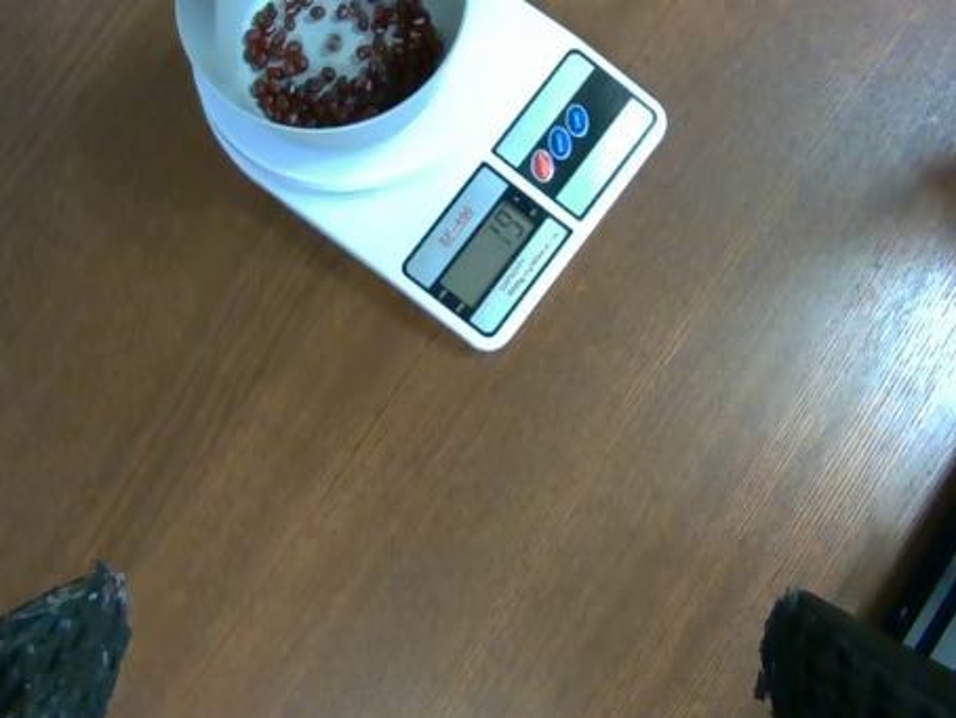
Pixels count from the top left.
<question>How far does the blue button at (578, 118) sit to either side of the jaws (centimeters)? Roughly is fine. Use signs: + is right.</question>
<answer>+6</answer>
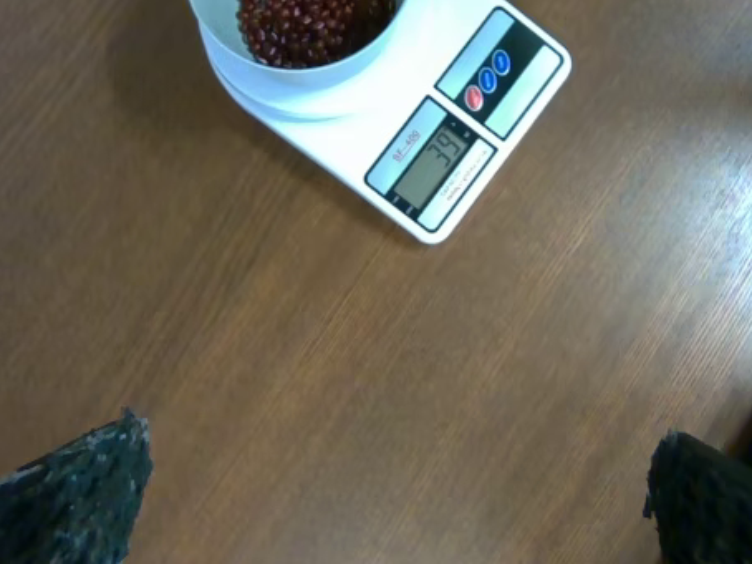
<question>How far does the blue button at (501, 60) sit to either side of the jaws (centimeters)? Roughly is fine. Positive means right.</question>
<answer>+6</answer>
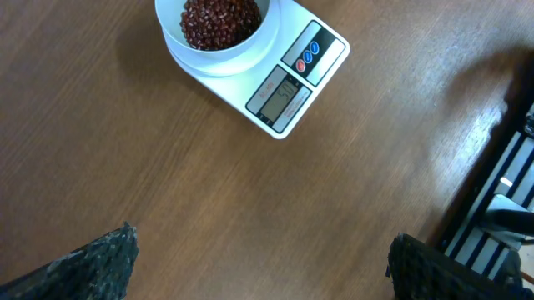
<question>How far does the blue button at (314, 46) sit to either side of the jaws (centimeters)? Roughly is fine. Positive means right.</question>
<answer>+6</answer>
